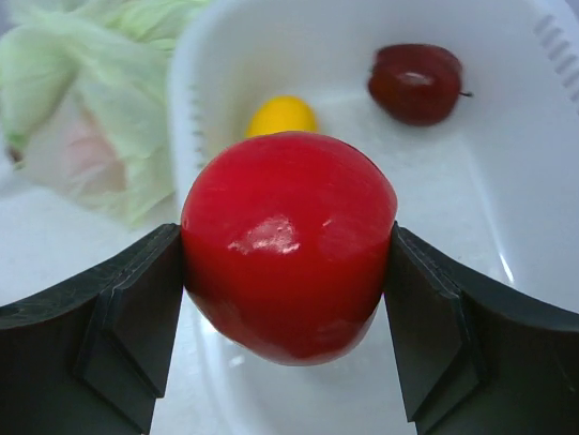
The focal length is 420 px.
<question>I'm about to grab the red fruit at <288, 215>. How wide is it (centimetres)?</question>
<answer>It measures about 6.3 cm.</answer>
<question>What's the camera depth reading for the yellow fruit at <285, 113> (centimetres)?</question>
<answer>Roughly 37.1 cm from the viewpoint.</answer>
<question>Which sits further from the lens, the red fruit at <288, 215> or the plastic bag at <74, 80>?</question>
<answer>The plastic bag is deeper.</answer>
